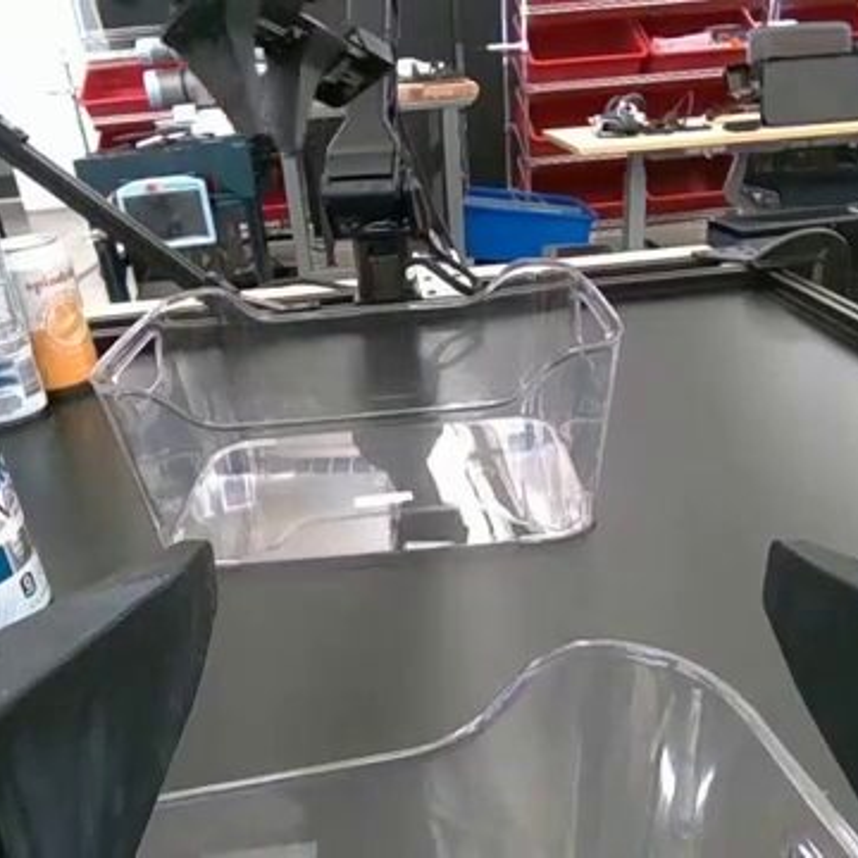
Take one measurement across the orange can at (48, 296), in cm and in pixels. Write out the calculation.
Physical size ≈ 12.6 cm
Edge pixels: (31, 234), (74, 386)
Size in pixels = √((74 − 31)² + (386 − 234)²) = 158 px
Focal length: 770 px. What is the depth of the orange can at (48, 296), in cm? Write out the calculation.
Depth = focal length × physical size / size in pixels = 770 × 12.6 / 158 = 61.4 cm
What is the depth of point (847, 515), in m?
0.404
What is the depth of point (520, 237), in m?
2.148
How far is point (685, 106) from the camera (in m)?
2.393
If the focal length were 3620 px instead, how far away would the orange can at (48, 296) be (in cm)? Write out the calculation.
Depth = focal length × physical size / size in pixels = 3620 × 12.6 / 158 = 288.7 cm
